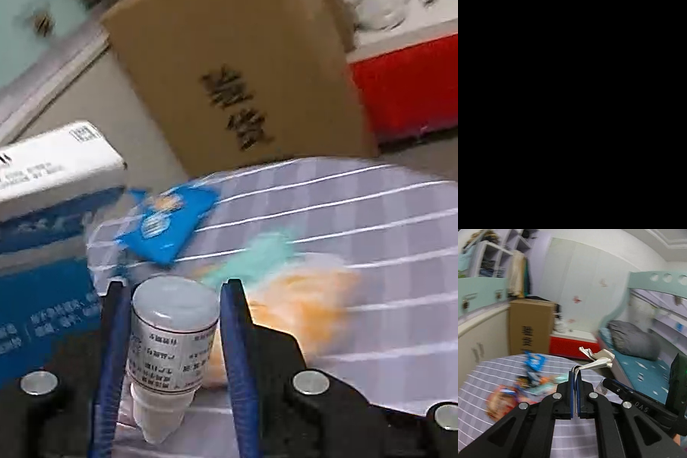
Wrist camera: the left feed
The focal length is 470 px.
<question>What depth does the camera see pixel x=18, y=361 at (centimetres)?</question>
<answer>15.2 centimetres</answer>
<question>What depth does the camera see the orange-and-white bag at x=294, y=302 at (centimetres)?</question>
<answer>23.8 centimetres</answer>
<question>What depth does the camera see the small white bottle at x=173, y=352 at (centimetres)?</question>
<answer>12.2 centimetres</answer>
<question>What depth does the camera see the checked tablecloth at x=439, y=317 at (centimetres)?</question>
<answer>24.1 centimetres</answer>
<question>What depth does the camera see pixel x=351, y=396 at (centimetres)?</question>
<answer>7.9 centimetres</answer>
